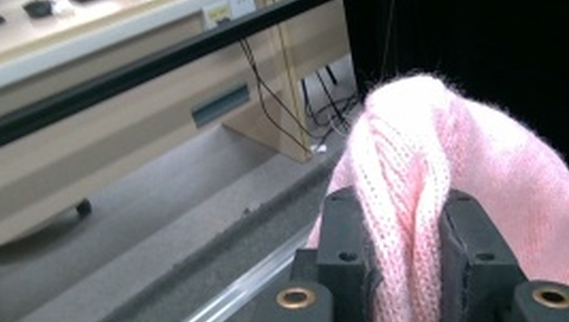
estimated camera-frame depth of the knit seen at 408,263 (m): 0.09
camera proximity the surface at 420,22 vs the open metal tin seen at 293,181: Can't see any open metal tin
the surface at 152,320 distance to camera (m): 1.31
